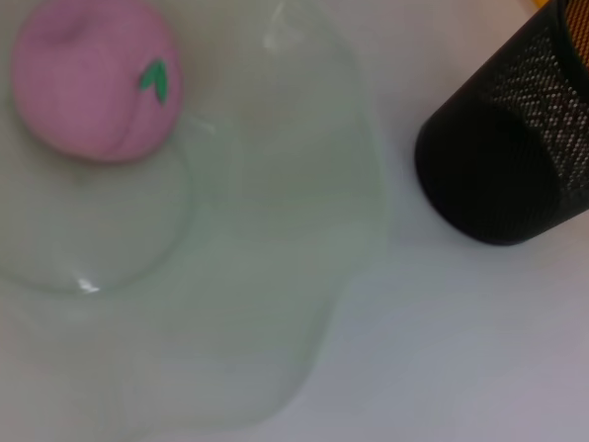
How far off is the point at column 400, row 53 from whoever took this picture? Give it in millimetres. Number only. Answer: 326
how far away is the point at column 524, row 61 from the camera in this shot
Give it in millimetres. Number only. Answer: 233
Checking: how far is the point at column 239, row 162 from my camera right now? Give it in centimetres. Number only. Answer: 26.6
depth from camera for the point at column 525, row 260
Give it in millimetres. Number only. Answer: 302
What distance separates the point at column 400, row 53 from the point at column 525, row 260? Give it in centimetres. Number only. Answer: 12.5
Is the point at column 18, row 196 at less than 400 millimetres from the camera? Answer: yes
